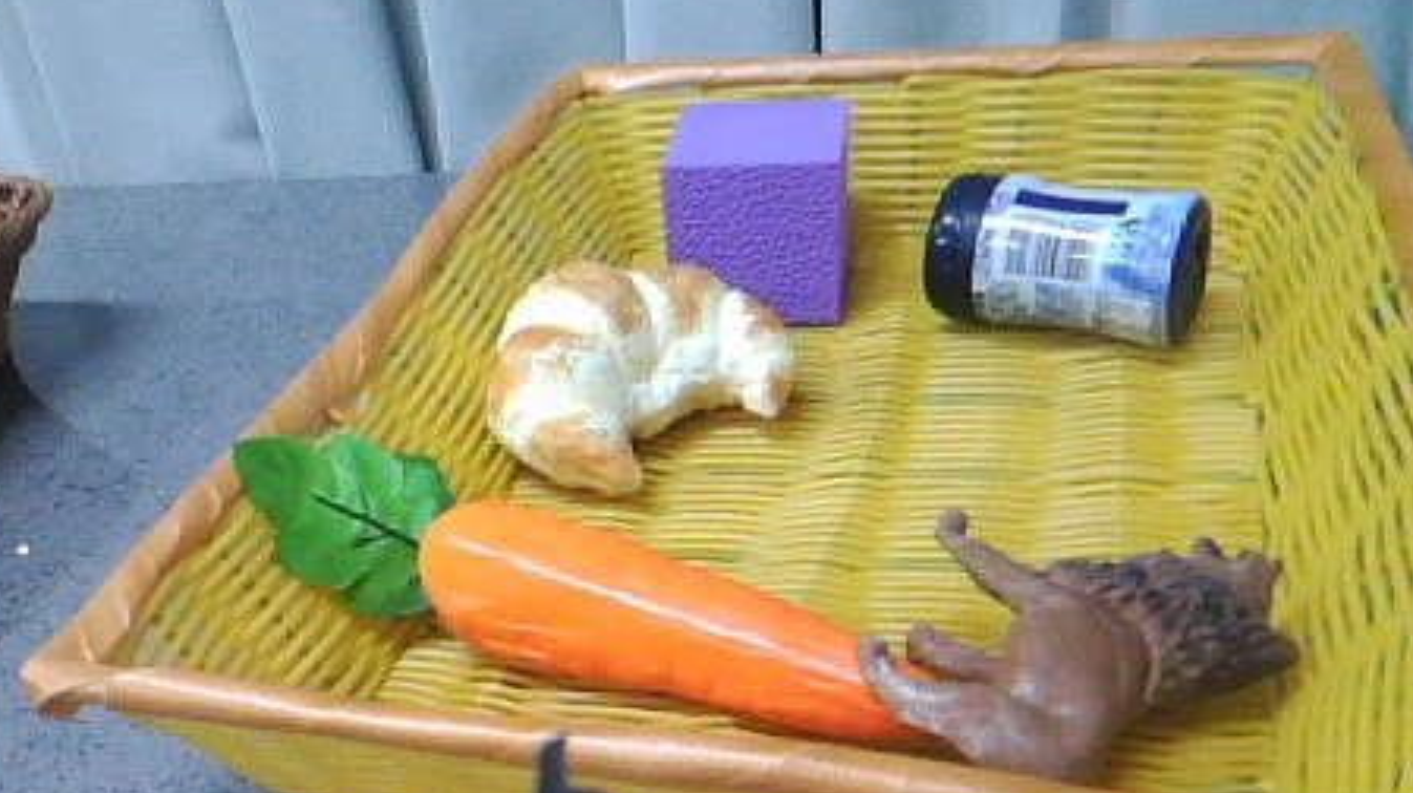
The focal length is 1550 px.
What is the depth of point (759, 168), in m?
0.510
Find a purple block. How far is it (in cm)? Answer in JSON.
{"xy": [753, 174], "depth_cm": 51.1}
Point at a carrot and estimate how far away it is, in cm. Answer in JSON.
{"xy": [558, 596], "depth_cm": 37.7}
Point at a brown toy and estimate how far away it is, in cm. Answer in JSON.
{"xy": [1125, 637], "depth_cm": 33.5}
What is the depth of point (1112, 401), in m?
0.474
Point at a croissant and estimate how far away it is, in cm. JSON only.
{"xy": [615, 354], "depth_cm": 47.1}
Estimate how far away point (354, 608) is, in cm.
40.5
